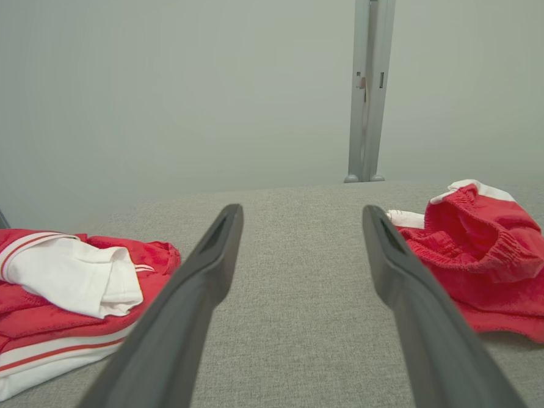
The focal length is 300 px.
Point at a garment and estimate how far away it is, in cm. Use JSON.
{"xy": [10, 334], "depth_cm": 22.2}
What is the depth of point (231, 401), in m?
0.205
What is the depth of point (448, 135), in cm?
75.6
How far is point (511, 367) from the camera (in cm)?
21.3
